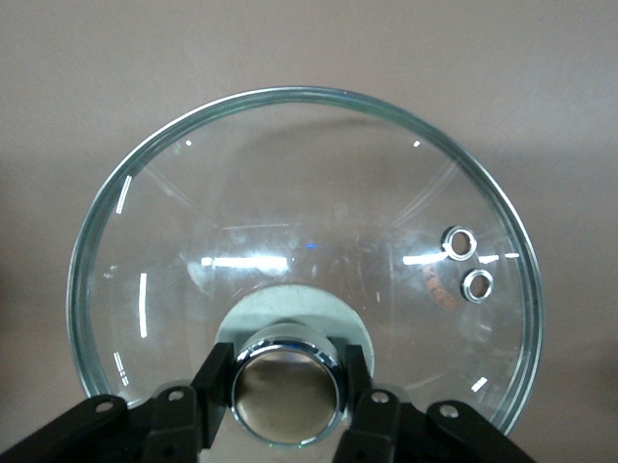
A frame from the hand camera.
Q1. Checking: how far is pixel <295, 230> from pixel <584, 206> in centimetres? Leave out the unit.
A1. 22

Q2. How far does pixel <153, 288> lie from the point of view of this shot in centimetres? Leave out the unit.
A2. 28

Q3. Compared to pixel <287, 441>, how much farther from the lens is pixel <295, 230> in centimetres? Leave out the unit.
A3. 14

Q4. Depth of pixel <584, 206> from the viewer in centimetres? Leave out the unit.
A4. 28

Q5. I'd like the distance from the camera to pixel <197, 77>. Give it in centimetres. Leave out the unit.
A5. 27

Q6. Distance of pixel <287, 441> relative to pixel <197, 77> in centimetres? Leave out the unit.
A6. 24

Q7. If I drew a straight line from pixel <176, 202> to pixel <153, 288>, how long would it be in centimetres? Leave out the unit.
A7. 7

